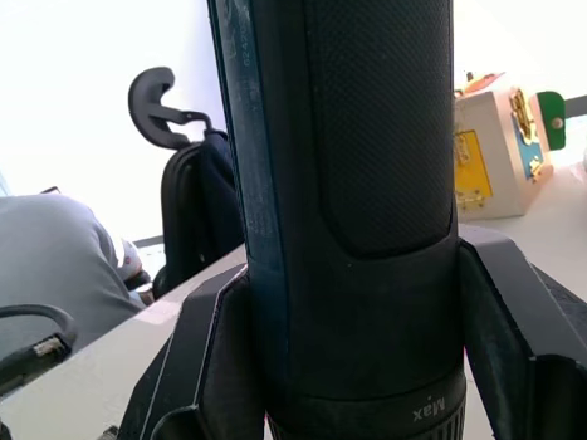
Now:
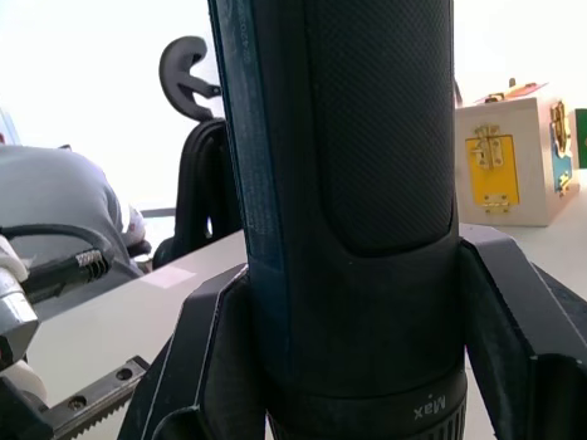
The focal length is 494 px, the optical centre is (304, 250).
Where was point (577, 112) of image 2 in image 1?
[539, 96]
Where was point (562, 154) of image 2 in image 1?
[528, 140]
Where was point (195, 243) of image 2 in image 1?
[187, 270]
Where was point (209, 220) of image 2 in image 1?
[198, 244]
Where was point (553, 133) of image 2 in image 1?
[516, 122]
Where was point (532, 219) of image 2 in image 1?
[507, 210]
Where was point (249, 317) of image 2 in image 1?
on the gripper
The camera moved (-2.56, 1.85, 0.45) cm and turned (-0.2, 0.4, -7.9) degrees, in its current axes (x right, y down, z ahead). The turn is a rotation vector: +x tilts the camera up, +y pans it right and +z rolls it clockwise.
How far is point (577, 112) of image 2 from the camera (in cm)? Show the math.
In image 1: (539, 96)
Lens distortion: small
With the camera's turn undone = (539, 96) rotated by (0.2, -0.4, 7.9) degrees = (554, 128)
Shift in x = 554 - 577 = -23 px
Pixels from centre = 554 - 304 = 250 px
Depth = (focal length * move right - pixels from centre * move ahead) / shift = (494 * (-2.56) - 250 * 0.45) / (-23) = (-1264.64 - 112.5) / (-23) = -1377.14 / (-23) = 59.9 cm
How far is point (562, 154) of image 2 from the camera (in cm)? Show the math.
In image 1: (528, 140)
Lens distortion: small
With the camera's turn undone = (528, 140) rotated by (0.2, -0.4, 7.9) degrees = (537, 170)
Shift in x = 537 - 562 = -25 px
Pixels from centre = 537 - 304 = 233 px
Depth = (focal length * move right - pixels from centre * move ahead) / shift = (494 * (-2.56) - 233 * 0.45) / (-25) = (-1264.64 - 104.85) / (-25) = -1369.49 / (-25) = 54.8 cm
